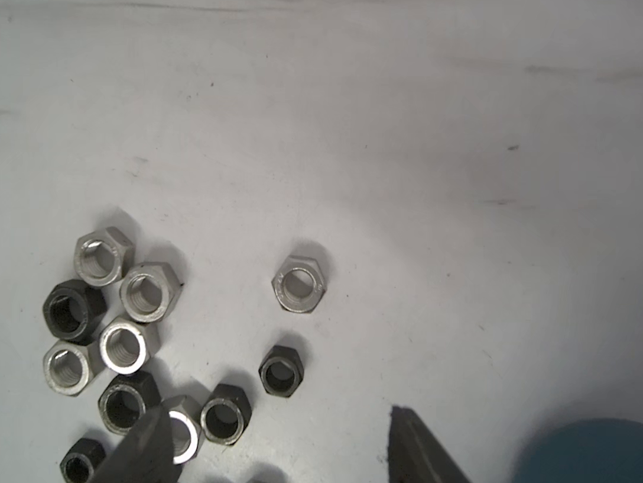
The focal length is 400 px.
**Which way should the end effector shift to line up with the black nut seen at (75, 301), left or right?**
Left

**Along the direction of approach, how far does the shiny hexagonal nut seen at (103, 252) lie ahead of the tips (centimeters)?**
Roughly 9.4 cm

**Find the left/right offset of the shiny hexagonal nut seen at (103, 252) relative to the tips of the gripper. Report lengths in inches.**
Left 3.4 in

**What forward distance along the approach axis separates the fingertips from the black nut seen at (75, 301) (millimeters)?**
Roughly 86 mm

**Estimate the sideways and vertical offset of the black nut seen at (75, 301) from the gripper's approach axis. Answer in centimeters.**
Left 10.0 cm, down 3.5 cm

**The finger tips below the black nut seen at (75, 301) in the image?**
Yes

